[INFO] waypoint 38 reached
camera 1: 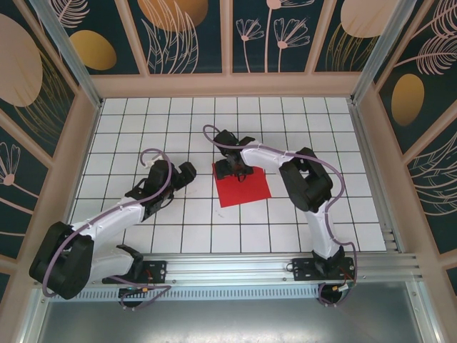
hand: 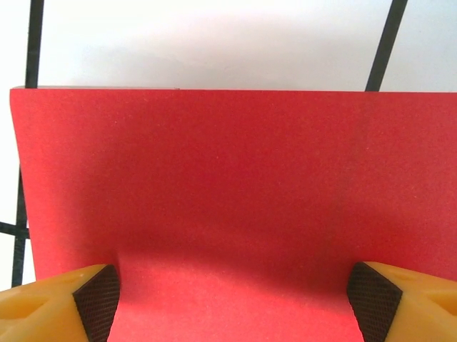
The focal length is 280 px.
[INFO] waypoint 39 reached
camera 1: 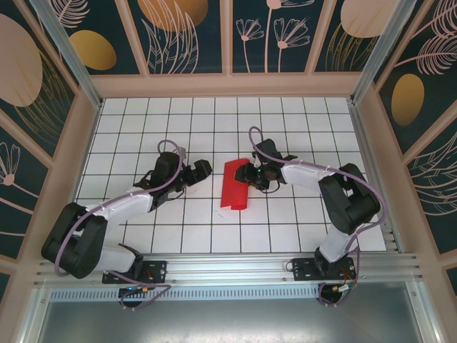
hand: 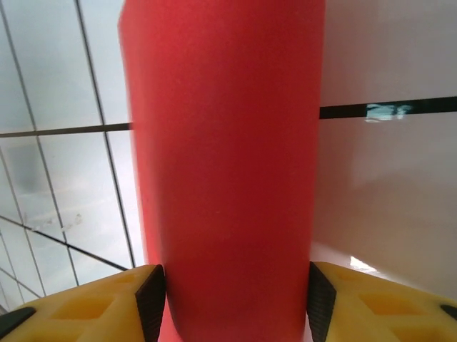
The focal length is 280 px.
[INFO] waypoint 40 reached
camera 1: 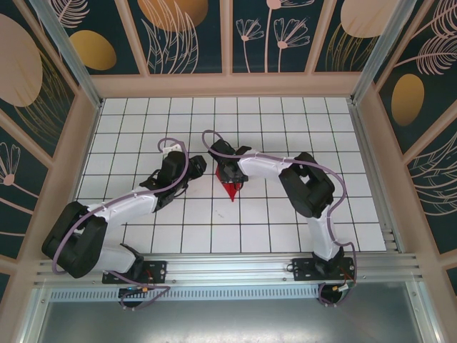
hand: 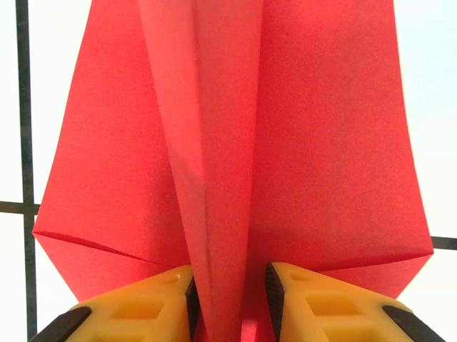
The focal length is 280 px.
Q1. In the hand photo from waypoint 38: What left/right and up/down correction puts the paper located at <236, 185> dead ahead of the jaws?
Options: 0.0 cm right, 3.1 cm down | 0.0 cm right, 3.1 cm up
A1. 0.0 cm right, 3.1 cm up

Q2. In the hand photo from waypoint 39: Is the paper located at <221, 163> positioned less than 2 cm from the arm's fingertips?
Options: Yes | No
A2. No

